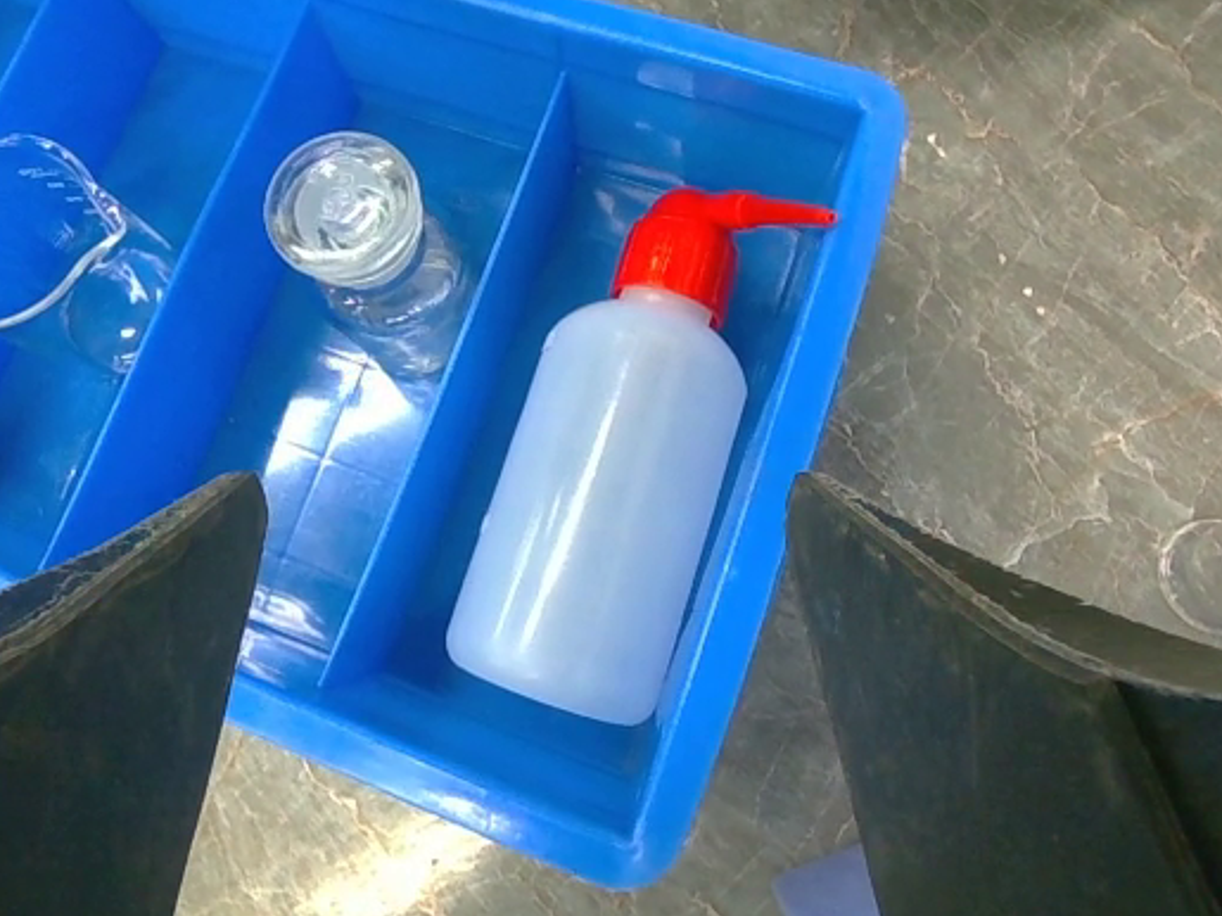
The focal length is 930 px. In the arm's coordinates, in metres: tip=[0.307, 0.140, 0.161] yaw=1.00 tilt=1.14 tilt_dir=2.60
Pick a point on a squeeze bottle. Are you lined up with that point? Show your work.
Squeeze bottle: at (594, 530)
Going straight down, the gripper lands at: (552, 556)
Offset right in the picture ≈ 0.011 m
Offset up in the picture ≈ 0.007 m
Picture right, in the arm's axes = (cos(yaw), sin(yaw)) = (cos(1.00), sin(1.00)) = (0.540, 0.841)
Picture up, in the arm's axes = (-sin(yaw), cos(yaw)) = (-0.841, 0.540)
Move = offset right × picture right + offset up × picture up = 0.011 × (0.540, 0.841) + 0.007 × (-0.841, 0.540) = (0.000, 0.013) m
New position = tip + move = (0.307, 0.140) + (0.000, 0.013) = (0.307, 0.153) m
Length of the move = √(0.000² + 0.013²) = 0.013 m
Lined up (within 0.02 m)? 0.013 < 0.02, so yes
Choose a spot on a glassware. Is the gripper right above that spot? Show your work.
Glassware: at (13, 243)
Going straight down, the gripper lands at: (552, 556)
Offset right in the picture ≈ -0.178 m
Offset up in the picture ≈ 0.107 m
Picture right, in the arm's axes = (cos(yaw), sin(yaw)) = (cos(1.00), sin(1.00)) = (0.540, 0.841)
Picture up, in the arm's axes = (-sin(yaw), cos(yaw)) = (-0.841, 0.540)
Move = offset right × picture right + offset up × picture up = -0.178 × (0.540, 0.841) + 0.107 × (-0.841, 0.540) = (-0.186, -0.092) m
New position = tip + move = (0.307, 0.140) + (-0.186, -0.092) = (0.121, 0.048) m
Length of the move = √((-0.186)² + (-0.092)²) = 0.208 m
Lined up (within 0.02 m)? 0.208 ≥ 0.02, so no
